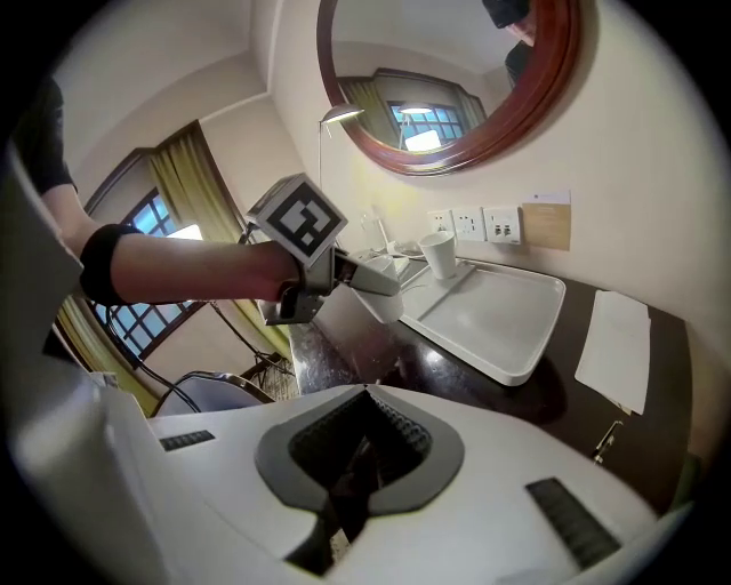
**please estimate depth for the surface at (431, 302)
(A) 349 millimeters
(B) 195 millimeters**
A

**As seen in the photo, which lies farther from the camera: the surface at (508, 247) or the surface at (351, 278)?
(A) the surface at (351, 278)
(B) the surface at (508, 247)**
B

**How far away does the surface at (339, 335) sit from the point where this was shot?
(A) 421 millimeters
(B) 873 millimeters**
A

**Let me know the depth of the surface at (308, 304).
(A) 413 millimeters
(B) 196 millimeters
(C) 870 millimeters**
B

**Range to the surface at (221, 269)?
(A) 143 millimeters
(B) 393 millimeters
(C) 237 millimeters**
A

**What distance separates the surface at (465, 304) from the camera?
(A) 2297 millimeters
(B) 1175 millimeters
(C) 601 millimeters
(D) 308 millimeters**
D

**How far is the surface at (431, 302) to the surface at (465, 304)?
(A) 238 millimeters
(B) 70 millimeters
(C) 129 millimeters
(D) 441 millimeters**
B

